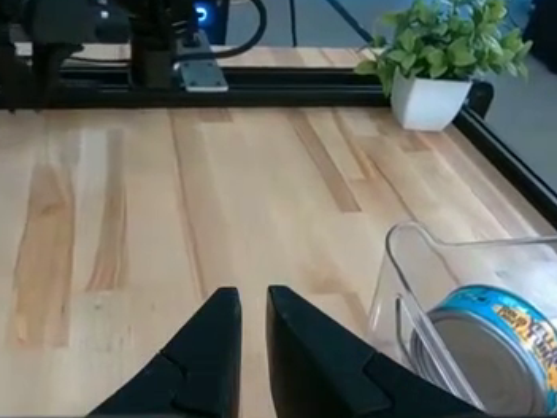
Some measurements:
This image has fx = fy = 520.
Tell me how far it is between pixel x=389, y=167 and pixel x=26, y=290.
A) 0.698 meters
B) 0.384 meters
B
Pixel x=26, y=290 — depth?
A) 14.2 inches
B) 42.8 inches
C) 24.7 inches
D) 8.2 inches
A
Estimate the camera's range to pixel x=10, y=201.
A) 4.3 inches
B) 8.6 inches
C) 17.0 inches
C
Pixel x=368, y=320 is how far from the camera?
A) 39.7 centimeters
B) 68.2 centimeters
A
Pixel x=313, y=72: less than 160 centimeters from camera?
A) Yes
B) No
A
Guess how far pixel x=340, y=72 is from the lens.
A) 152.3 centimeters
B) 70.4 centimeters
B
